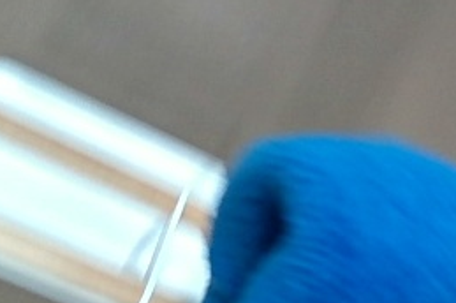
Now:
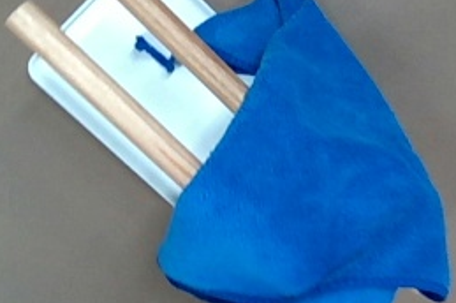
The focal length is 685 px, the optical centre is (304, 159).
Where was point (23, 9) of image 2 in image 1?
out of view
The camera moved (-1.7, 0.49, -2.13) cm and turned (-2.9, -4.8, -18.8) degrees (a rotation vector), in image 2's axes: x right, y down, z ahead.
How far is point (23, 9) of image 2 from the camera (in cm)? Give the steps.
Match in image 1: out of view, so can't triangulate
Estimated depth ≈ 27.7 cm
